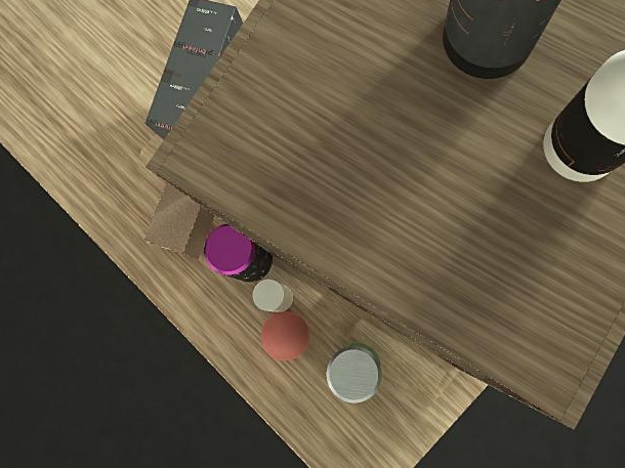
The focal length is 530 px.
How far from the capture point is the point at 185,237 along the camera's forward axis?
73.6 centimetres

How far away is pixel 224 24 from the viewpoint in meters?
0.629

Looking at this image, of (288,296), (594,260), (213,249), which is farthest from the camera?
(288,296)

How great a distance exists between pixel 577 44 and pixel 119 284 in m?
1.694

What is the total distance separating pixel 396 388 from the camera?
0.731m

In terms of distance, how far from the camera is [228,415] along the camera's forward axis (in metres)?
1.672

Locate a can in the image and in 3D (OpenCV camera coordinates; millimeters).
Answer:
(236,255), at (-95, 27, 664)

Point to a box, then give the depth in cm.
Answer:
(179, 223), 74.0 cm

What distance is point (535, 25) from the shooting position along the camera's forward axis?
0.276m

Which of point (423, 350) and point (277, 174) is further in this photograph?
point (423, 350)

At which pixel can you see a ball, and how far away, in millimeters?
(285, 336), 696 millimeters

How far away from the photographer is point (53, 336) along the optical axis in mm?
1783

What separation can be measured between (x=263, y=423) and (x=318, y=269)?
1.457 meters

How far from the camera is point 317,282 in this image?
0.760 m

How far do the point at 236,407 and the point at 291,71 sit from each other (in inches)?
58.86

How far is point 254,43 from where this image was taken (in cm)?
35.5

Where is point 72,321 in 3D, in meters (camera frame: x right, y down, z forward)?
(-0.792, 0.288, 1.785)

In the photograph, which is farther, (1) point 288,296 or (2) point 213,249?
(1) point 288,296

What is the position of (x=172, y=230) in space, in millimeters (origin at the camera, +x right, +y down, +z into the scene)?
(-193, -4, 739)

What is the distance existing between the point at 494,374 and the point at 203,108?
0.248m
